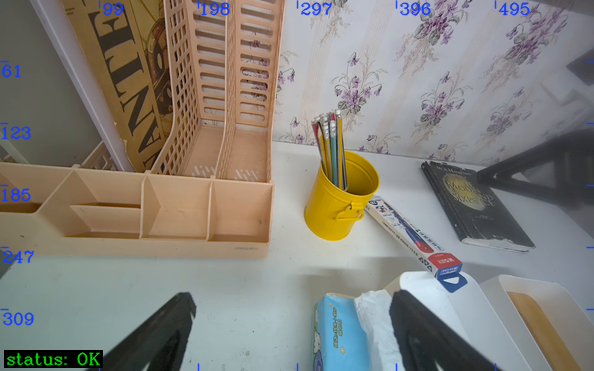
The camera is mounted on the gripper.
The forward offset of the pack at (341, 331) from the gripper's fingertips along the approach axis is 7.1 centimeters.
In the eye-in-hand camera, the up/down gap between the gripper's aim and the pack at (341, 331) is 14.7 centimeters down.
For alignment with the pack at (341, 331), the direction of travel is right.
